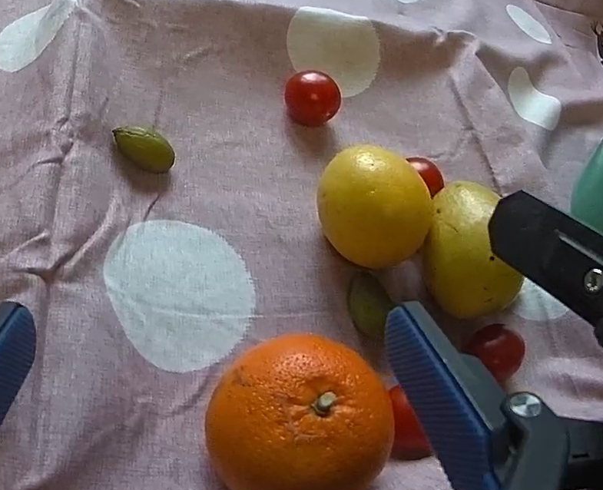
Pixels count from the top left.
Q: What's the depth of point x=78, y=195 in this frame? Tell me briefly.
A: Approximately 173 mm.
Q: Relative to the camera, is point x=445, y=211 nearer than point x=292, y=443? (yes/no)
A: no
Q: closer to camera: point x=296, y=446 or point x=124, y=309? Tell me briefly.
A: Closer: point x=296, y=446
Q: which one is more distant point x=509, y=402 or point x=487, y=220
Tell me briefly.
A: My answer is point x=487, y=220.
